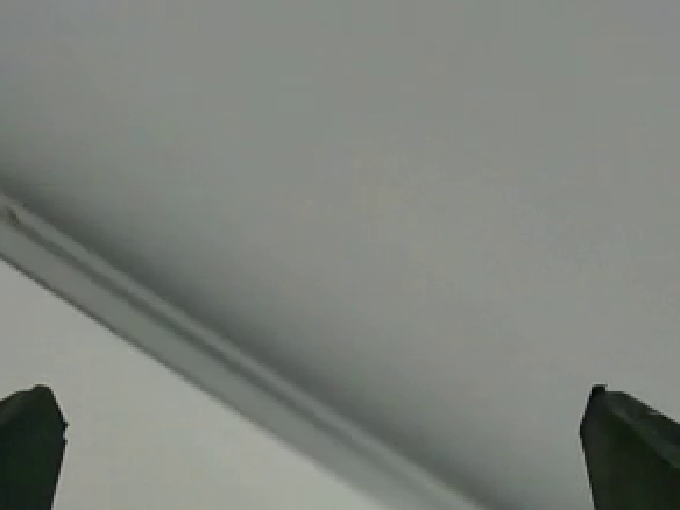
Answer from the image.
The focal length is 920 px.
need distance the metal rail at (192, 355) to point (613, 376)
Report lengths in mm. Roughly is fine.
272 millimeters
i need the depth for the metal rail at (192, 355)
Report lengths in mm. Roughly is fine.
611 millimeters
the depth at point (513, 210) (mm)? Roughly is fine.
489 millimeters
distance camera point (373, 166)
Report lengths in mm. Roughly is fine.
511 millimeters
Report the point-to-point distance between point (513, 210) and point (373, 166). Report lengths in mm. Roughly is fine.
81 millimeters
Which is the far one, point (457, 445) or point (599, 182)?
Point (457, 445)
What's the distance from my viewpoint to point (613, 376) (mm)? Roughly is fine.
527 millimeters
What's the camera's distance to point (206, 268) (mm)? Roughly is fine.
614 millimeters
